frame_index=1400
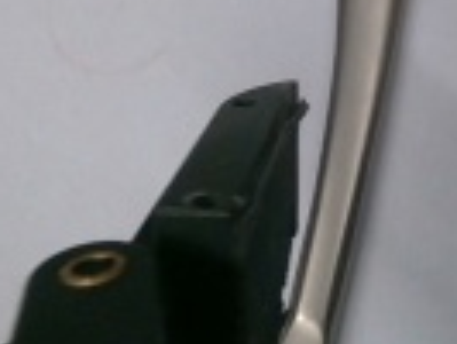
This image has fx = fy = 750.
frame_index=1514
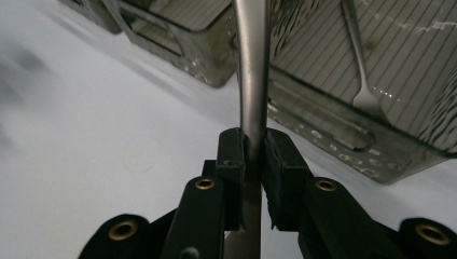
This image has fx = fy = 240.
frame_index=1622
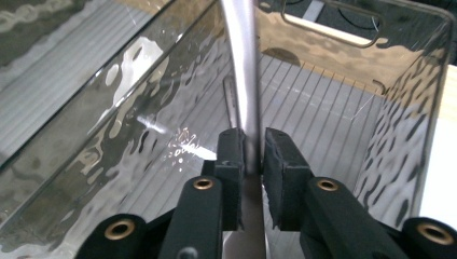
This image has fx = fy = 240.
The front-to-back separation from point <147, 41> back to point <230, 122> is 4.6 centimeters.
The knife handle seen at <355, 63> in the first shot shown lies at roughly 17.3 centimeters from the camera.
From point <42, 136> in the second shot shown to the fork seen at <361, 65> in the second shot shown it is 34.4 centimeters.
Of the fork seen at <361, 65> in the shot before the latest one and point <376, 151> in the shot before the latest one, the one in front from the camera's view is point <376, 151> in the shot before the latest one.
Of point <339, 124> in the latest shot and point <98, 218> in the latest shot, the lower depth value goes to point <98, 218> in the latest shot.
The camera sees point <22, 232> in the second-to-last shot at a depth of 21.2 centimeters.
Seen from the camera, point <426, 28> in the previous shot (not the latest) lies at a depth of 24.0 centimeters.
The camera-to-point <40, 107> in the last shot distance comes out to 21.7 centimeters.
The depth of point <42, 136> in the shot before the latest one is 25.5 centimeters.
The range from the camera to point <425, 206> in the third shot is 16.7 centimeters.
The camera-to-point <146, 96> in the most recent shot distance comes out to 14.8 centimeters.
